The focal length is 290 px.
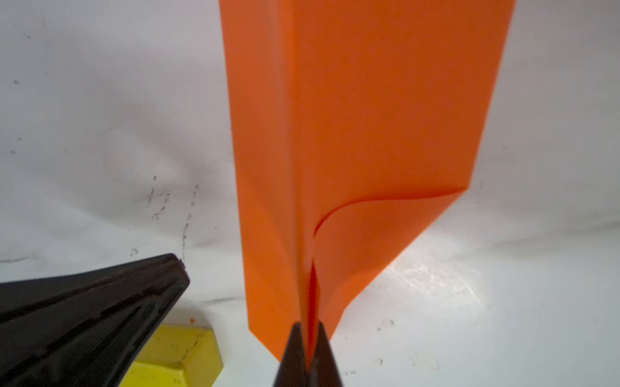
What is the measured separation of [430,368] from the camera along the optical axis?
14.8 cm

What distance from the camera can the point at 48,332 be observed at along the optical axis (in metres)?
0.091

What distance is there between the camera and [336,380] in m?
0.071

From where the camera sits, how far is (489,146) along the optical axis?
0.110 meters

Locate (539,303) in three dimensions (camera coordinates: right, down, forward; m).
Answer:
(0.095, 0.042, 0.123)

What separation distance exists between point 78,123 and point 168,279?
121 mm

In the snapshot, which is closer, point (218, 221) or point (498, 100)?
point (498, 100)

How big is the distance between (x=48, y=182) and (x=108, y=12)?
12.2 cm

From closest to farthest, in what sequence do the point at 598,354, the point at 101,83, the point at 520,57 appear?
the point at 520,57, the point at 598,354, the point at 101,83

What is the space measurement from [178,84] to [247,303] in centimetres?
12.0

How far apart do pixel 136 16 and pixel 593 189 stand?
20.8 centimetres

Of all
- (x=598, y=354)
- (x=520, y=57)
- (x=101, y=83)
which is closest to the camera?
(x=520, y=57)

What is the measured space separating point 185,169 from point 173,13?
7.2 cm

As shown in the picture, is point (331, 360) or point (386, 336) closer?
point (331, 360)

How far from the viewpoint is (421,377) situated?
0.497 ft

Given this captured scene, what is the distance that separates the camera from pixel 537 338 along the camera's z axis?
0.420ft

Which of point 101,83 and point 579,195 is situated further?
point 101,83

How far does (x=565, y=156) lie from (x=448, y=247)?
0.172ft

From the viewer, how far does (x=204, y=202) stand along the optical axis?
6.25 inches

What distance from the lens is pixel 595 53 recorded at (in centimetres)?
9.3

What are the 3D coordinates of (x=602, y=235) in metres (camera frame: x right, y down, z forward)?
(0.108, 0.014, 0.109)

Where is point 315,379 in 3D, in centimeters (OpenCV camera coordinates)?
(0.1, 4.1, 7.1)

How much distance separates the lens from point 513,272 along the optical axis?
0.123 m
